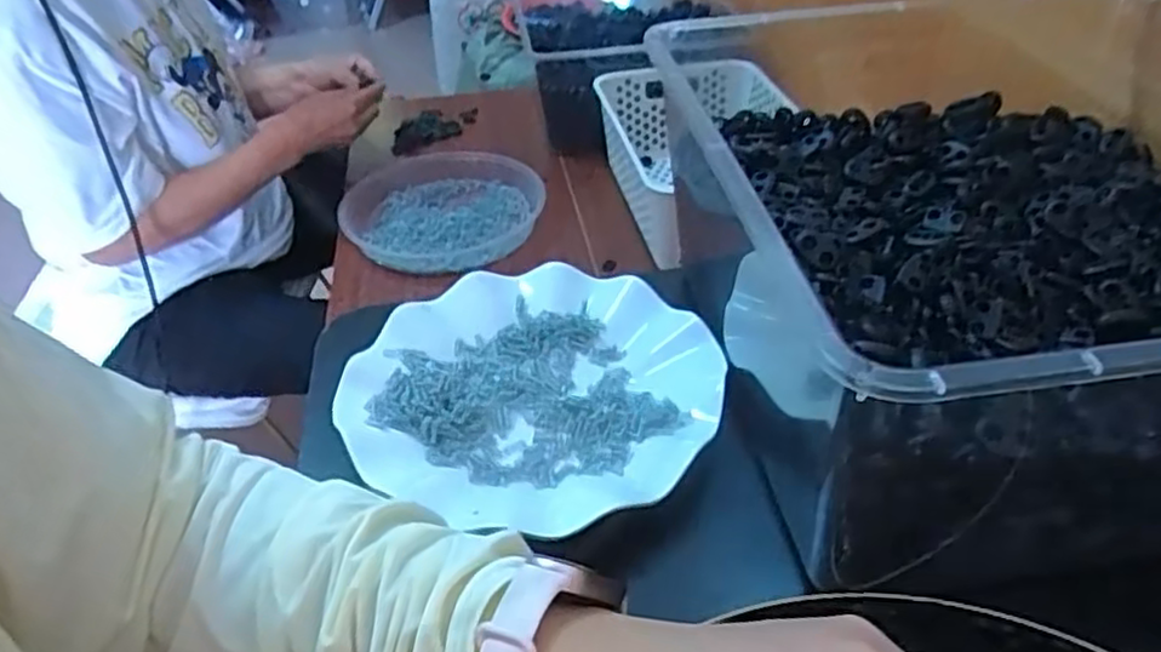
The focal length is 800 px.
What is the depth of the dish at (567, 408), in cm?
41.2
